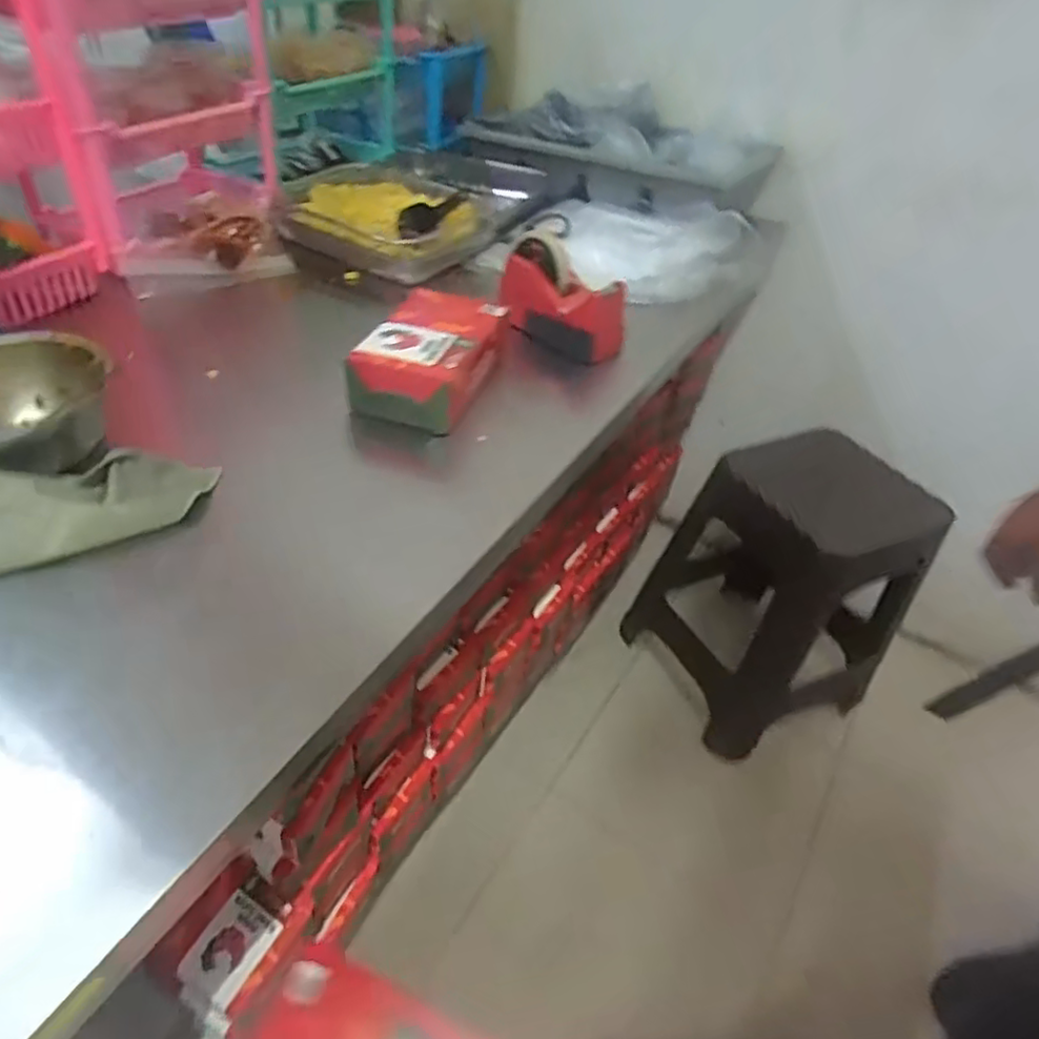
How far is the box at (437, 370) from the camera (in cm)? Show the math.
Edges: (351, 349), (483, 385)
True size ≈ 14.2 cm
Size in the image = √((483 - 351)² + (385 - 349)²) = 137 px
Focal length ≈ 670 px
Depth = focal length · true size / size in the image = 670 · 14.2 / 137 = 69.4 cm
